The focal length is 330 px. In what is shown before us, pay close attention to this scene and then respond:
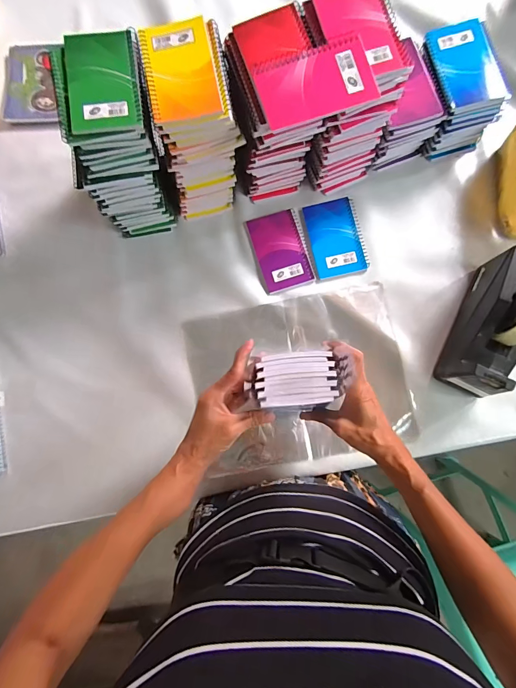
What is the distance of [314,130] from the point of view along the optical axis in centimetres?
44.5

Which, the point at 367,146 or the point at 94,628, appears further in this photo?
the point at 367,146

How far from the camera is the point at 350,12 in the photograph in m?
0.390

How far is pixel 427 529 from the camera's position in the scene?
0.350 m

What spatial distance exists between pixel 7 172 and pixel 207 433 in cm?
62.1

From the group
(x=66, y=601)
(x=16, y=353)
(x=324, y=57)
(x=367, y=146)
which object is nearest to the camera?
(x=66, y=601)

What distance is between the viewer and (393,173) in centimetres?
57.6

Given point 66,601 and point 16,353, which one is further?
point 16,353

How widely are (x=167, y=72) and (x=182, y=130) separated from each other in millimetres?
69

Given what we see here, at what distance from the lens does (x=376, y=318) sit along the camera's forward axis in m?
0.536

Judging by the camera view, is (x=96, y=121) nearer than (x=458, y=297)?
Yes

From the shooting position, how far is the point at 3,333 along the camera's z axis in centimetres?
56.6

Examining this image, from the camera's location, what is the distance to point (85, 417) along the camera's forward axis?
0.540 metres

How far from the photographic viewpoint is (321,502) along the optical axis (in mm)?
382

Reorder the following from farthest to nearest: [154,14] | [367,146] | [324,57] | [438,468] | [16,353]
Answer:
[438,468], [154,14], [16,353], [367,146], [324,57]

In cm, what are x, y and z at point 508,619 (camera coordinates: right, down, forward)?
(22.5, 24.7, 29.7)

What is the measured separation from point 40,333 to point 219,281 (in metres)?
0.314

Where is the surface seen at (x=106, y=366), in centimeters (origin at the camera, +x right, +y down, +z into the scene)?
(-24.6, 3.7, 54.0)

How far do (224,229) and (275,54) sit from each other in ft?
0.813

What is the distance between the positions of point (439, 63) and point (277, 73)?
0.957ft

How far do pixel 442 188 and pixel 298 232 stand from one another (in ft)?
0.846

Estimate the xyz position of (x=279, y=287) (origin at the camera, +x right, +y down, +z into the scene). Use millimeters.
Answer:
(36, -95, 555)

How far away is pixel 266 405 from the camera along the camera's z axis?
0.365 metres
